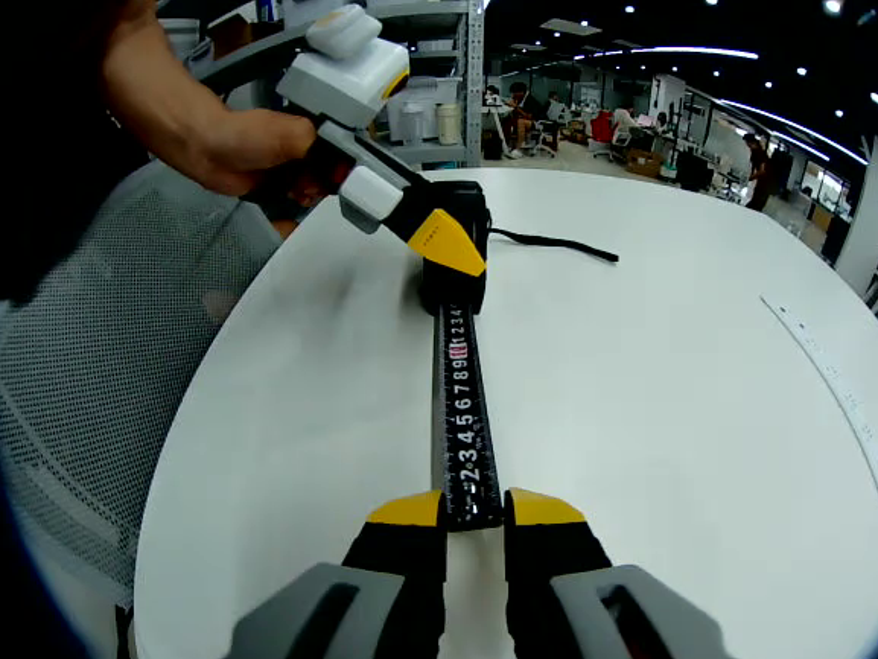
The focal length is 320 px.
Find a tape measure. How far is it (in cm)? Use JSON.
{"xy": [463, 436], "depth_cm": 13.8}
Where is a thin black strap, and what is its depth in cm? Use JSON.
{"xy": [513, 236], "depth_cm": 31.7}
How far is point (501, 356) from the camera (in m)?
0.202
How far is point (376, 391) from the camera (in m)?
0.178
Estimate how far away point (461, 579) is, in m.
0.107
